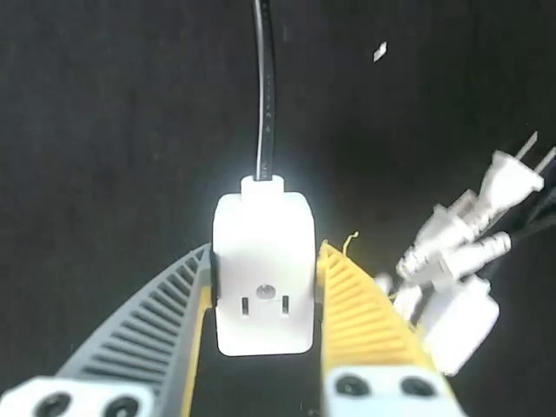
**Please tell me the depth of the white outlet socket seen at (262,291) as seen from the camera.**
12.7cm

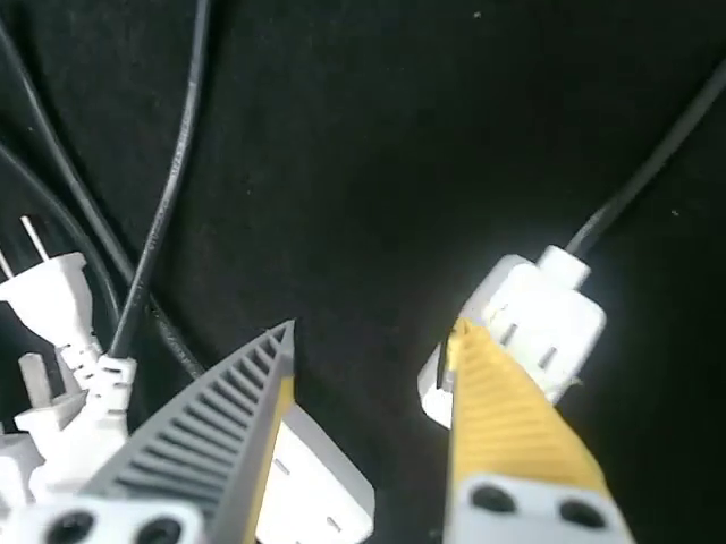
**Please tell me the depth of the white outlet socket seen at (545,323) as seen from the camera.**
13.8cm

